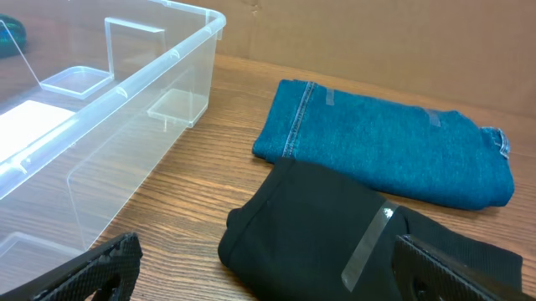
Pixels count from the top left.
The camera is 237mm above the table.
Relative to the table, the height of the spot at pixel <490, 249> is 31mm.
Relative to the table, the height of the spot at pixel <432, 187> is 33mm.
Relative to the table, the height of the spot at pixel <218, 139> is 0mm.
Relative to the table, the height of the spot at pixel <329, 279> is 39mm.
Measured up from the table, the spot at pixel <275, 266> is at 37mm.
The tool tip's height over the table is 150mm.
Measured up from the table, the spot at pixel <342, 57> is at 40mm.
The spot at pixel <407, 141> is 52mm above the table.
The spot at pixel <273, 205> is 40mm above the table.
